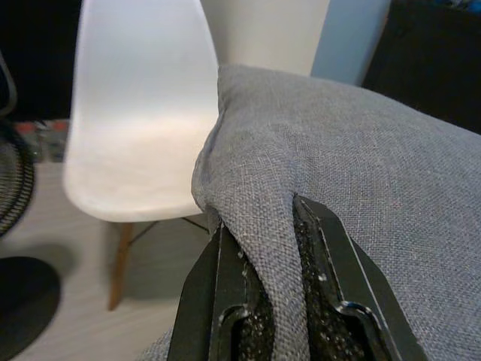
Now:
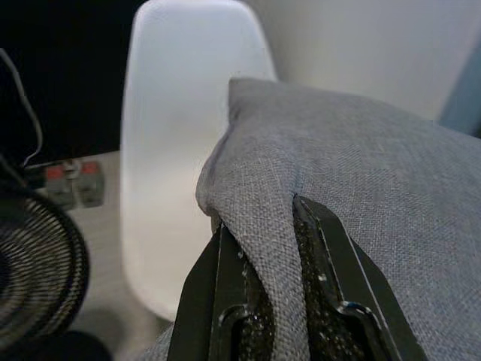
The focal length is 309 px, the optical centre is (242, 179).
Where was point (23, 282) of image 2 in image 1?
out of view
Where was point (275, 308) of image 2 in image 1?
on the gripper
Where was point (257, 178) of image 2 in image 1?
moved
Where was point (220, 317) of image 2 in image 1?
on the gripper
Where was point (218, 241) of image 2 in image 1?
on the gripper
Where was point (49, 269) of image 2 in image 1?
out of view
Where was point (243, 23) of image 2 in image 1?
out of view
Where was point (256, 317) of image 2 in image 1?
on the gripper
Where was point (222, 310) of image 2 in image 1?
on the gripper
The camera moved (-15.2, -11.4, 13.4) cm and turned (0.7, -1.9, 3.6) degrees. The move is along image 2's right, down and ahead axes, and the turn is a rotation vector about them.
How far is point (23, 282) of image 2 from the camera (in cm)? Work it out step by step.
Match in image 1: out of view, so can't triangulate
Estimated depth ~ 47.7 cm
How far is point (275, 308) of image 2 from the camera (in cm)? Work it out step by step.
Match in image 1: it moves with the camera, so can't triangulate
Estimated depth ~ 6.3 cm
